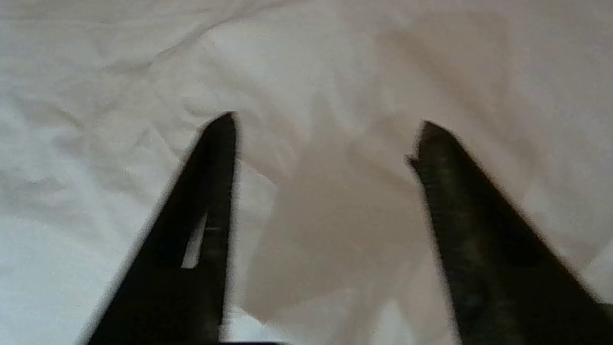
[request] Need the farther of the point at (398, 176) and the point at (131, 54) from the camera. Use a full sentence.
[reply] Measured from the camera, the farther of the point at (398, 176) and the point at (131, 54) is the point at (131, 54).
[request] Compute the depth of the point at (295, 109) in camera coordinates. Give it in centimeters. Use a full sentence.
[reply] Seen from the camera, the point at (295, 109) lies at a depth of 38.7 centimetres.
[request] Estimate the distance that separates the point at (295, 109) and the point at (253, 115). Give it in centimeters. Use a full sentence.
[reply] The Euclidean distance from the point at (295, 109) to the point at (253, 115) measures 3.8 centimetres.
[request] distance camera the point at (341, 323)
Give it in centimeters. Use a full sentence.
[reply] The range from the camera to the point at (341, 323) is 35.7 centimetres.
[request] how far away is the point at (521, 63) from the camera in this shot
Give it in centimeters. Use a full sentence.
[reply] The point at (521, 63) sits 36.7 centimetres from the camera.
[request] How far away from the viewer does the point at (21, 126) sit, in centimeters? Use a full sentence.
[reply] As far as I can tell, the point at (21, 126) is 41.3 centimetres from the camera.
[request] In this photo, does the point at (253, 115) lie less than 70 centimetres from the point the shot was taken from? Answer yes or no.
[reply] yes
